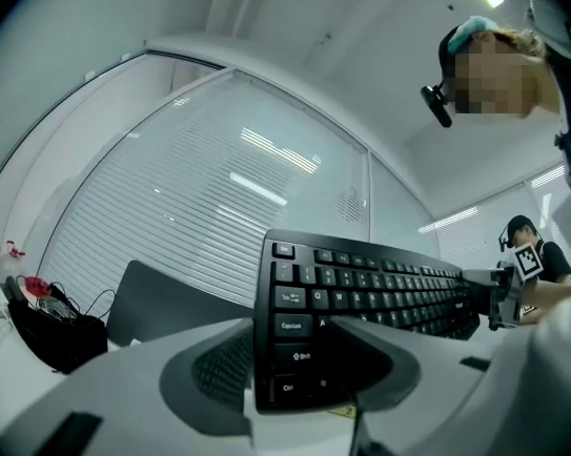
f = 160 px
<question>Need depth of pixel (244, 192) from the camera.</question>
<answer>~59 cm</answer>
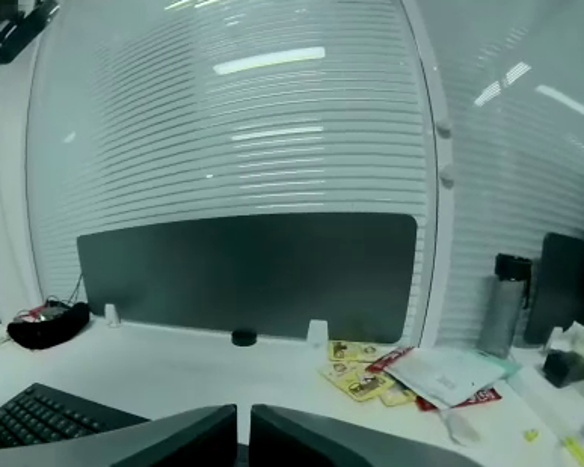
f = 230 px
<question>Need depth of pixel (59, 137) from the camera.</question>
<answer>~51 cm</answer>
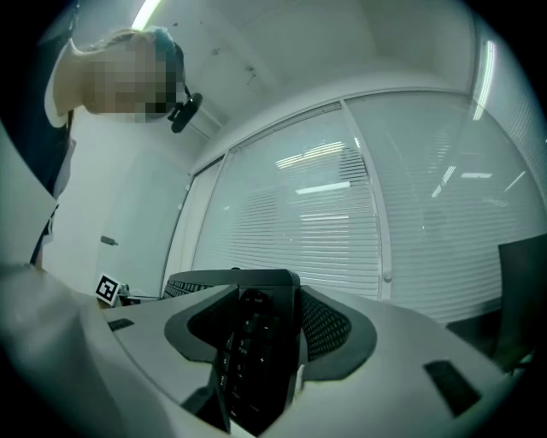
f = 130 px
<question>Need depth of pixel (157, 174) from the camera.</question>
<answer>~146 cm</answer>
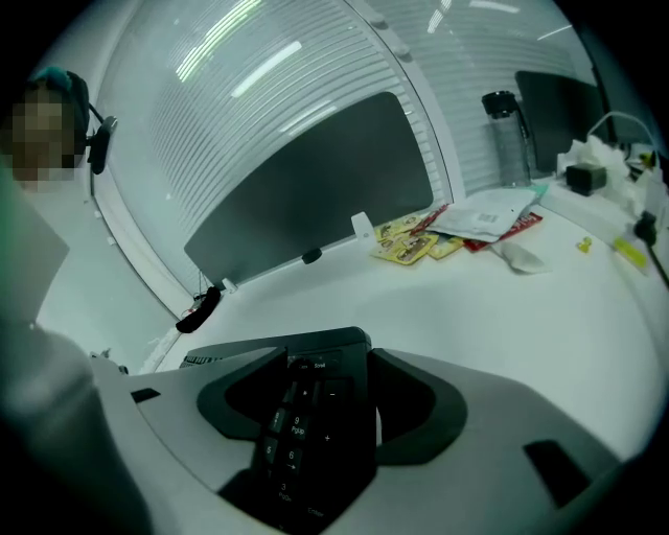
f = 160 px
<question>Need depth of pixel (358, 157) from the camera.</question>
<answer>~25 cm</answer>
